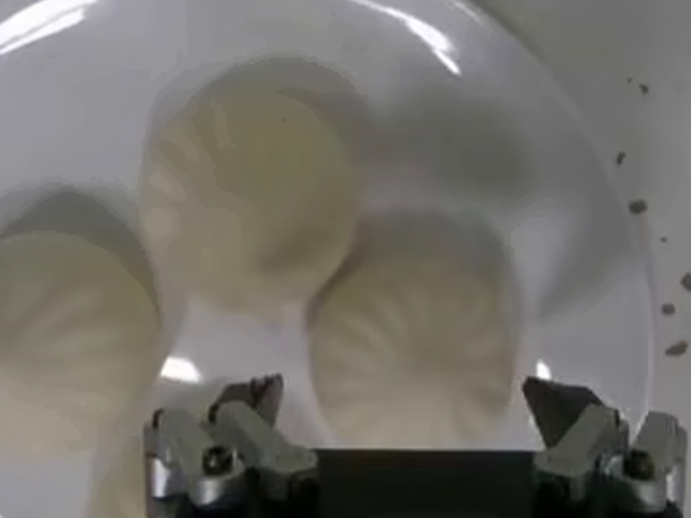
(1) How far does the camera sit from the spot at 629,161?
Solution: about 10.2 inches
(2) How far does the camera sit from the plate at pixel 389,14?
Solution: about 9.1 inches
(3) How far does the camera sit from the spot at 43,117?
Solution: about 9.2 inches
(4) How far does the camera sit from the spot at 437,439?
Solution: about 9.8 inches
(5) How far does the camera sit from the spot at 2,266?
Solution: about 9.0 inches
